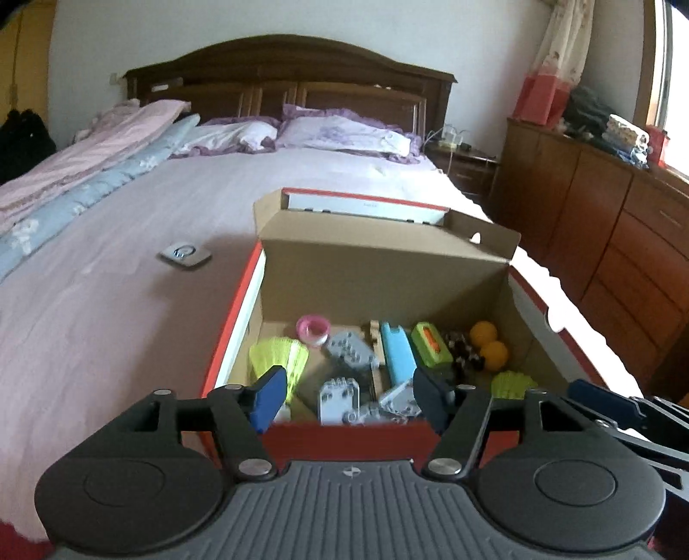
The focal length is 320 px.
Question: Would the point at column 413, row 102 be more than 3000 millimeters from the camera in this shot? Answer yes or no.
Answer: no

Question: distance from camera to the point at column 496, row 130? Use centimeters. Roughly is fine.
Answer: Looks like 185 centimeters.

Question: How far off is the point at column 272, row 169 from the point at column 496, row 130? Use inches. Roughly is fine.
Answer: About 65 inches apart.

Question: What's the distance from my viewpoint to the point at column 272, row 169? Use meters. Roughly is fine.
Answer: 1.07 meters from the camera.

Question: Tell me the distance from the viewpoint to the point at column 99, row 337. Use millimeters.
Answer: About 343 millimeters.

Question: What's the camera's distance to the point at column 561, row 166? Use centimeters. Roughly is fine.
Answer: I'd estimate 136 centimeters.

